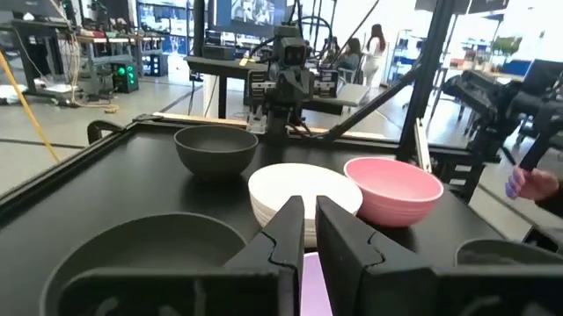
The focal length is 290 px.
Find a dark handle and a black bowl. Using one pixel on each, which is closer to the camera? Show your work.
Dark handle: at (100, 125), depth ≈ 64.5 cm
Black bowl: at (212, 161), depth ≈ 46.7 cm
Comparison: 46.7 < 64.5
Answer: black bowl
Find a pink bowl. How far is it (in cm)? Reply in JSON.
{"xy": [401, 189], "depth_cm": 49.8}
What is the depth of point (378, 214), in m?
0.41
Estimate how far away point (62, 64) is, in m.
3.64
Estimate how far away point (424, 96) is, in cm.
72.4
